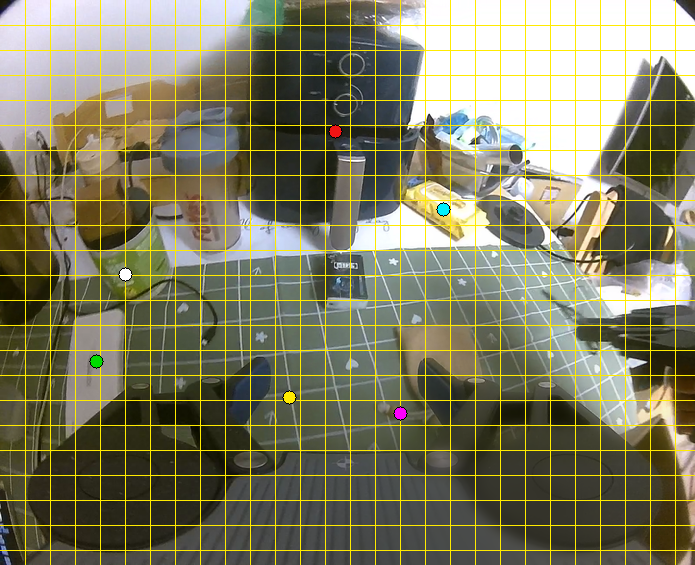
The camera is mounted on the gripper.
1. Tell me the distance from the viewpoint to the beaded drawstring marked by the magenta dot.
The depth of the beaded drawstring marked by the magenta dot is 320 mm.
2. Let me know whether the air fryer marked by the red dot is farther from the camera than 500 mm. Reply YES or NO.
NO.
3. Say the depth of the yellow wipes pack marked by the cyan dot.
The camera depth at the yellow wipes pack marked by the cyan dot is 511 mm.
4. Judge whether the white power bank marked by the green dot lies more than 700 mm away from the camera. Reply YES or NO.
NO.
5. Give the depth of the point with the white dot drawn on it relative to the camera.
Measured from the camera, the point with the white dot drawn on it is 315 mm away.
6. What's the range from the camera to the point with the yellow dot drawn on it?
The camera depth at the point with the yellow dot drawn on it is 321 mm.
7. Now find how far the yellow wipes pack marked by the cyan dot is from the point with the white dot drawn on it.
As the crow flies, the point with the white dot drawn on it to the yellow wipes pack marked by the cyan dot is 480 mm.
